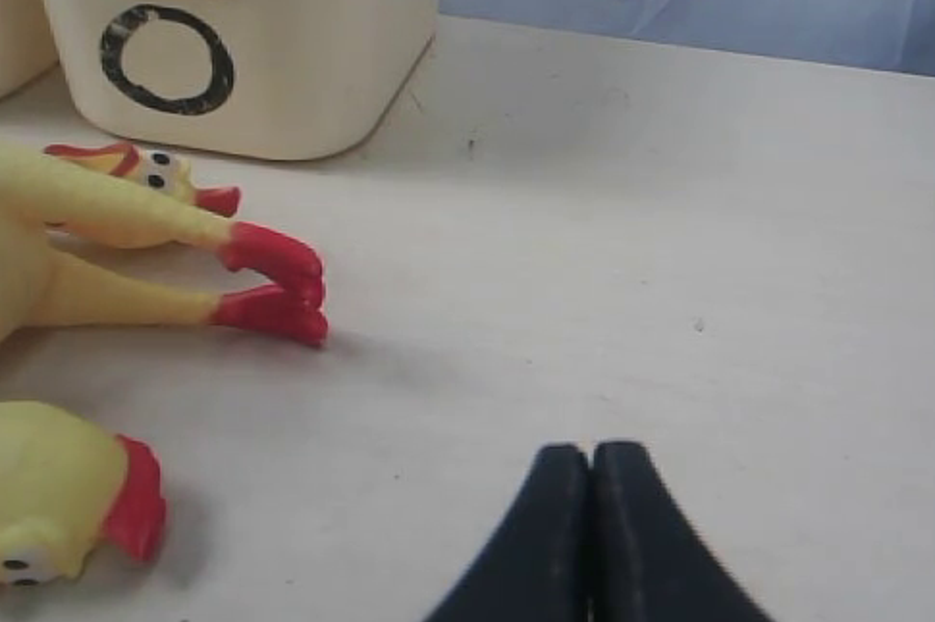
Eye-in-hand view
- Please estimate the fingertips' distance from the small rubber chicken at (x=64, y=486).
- About 22.1 centimeters.
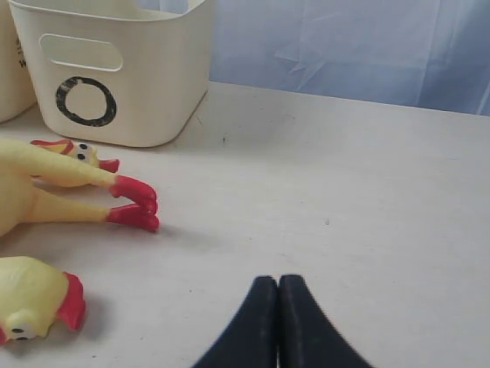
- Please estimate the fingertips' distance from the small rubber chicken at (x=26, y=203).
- About 31.1 centimeters.
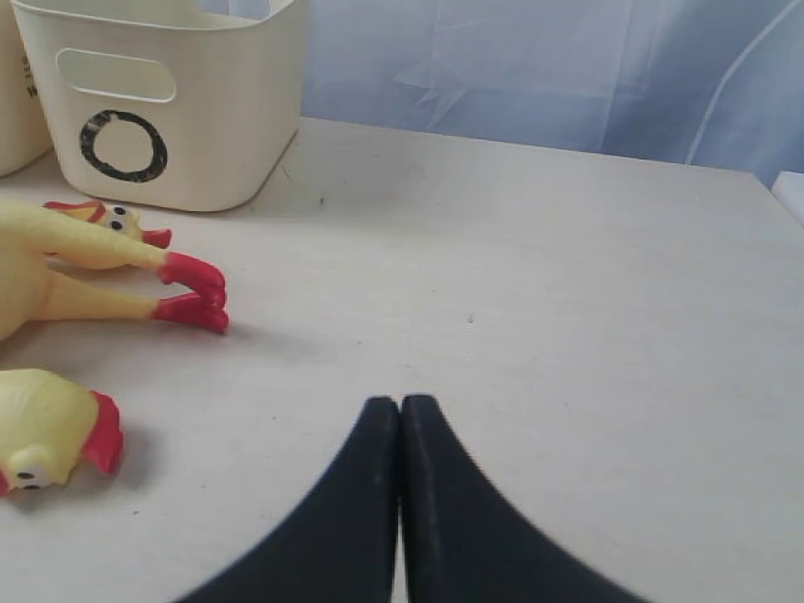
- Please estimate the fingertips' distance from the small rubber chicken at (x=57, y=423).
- About 22.1 centimeters.
